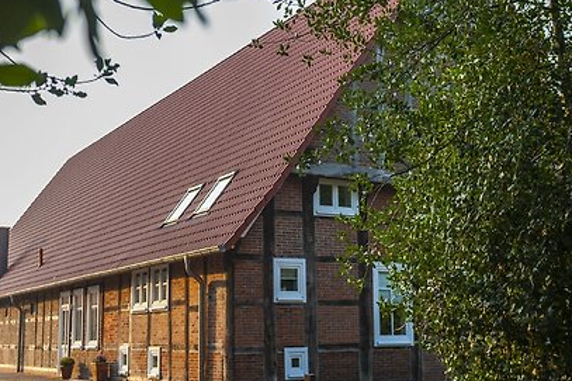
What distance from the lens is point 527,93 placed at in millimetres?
6839

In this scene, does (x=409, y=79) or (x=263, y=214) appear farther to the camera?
(x=263, y=214)

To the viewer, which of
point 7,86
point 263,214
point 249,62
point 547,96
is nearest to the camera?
point 7,86

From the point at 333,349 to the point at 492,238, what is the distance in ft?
31.5

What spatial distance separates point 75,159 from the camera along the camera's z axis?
32289 mm

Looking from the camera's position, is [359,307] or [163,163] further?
[163,163]

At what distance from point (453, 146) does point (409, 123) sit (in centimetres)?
52

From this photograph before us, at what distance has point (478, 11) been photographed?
7259mm

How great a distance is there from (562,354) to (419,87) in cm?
269

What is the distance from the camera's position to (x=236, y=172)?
17.0m

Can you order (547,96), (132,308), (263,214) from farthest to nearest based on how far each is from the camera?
(132,308)
(263,214)
(547,96)

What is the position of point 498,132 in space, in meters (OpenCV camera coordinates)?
(1.66, -0.45, 6.79)

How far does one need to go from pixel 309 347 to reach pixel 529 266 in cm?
966

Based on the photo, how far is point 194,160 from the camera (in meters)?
19.8

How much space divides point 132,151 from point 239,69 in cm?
484

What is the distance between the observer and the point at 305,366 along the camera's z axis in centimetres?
1564

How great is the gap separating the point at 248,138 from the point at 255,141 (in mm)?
501

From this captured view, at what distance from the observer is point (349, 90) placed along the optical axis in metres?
7.95

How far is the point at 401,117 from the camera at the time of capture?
765 centimetres

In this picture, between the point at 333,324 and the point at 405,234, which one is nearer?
the point at 405,234

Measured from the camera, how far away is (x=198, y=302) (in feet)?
52.2

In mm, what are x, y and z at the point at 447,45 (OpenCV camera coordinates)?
(1402, -1256, 7508)

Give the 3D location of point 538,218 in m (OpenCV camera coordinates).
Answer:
(1.86, 0.21, 6.41)
